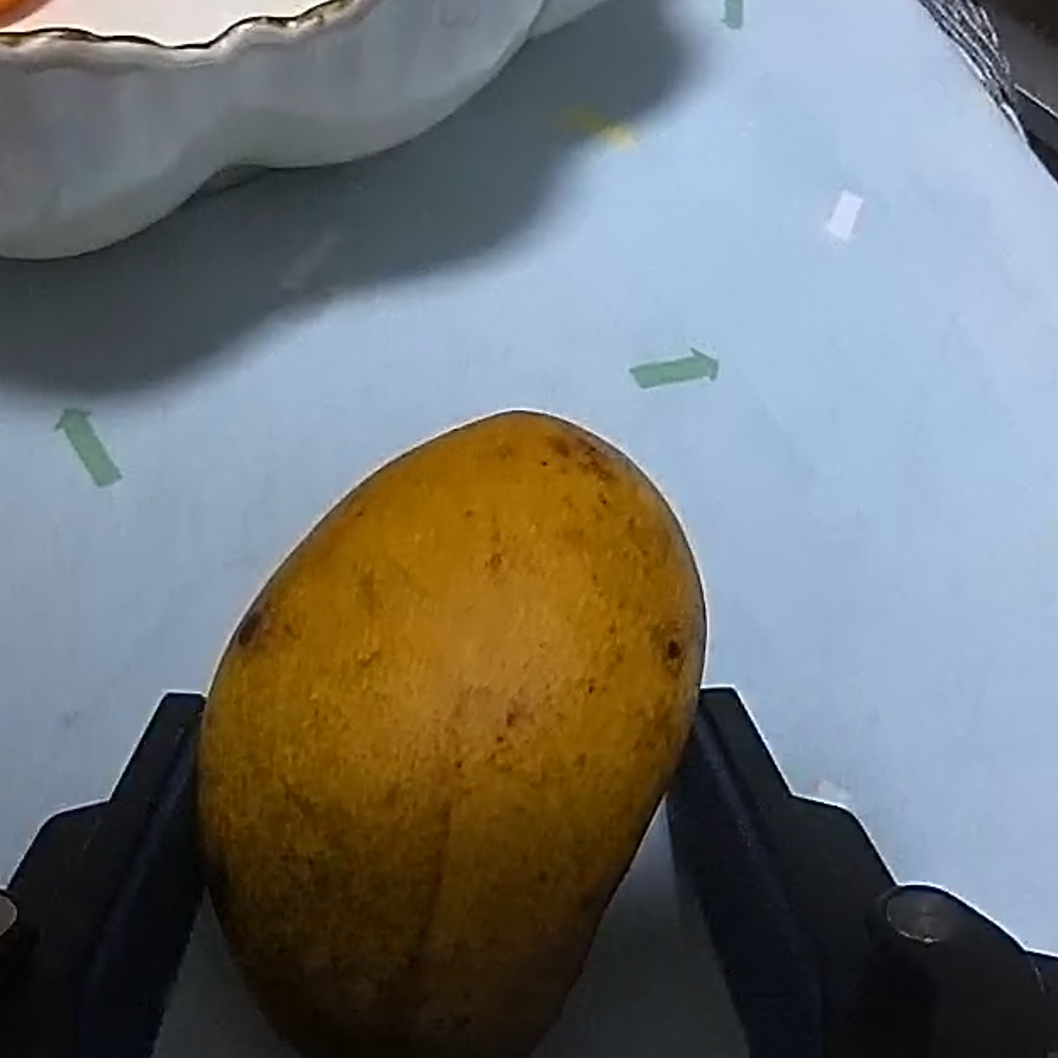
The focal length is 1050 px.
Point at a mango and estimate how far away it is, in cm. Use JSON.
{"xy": [453, 699], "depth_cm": 9.5}
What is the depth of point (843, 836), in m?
0.083
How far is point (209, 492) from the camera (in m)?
0.147
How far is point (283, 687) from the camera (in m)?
0.099
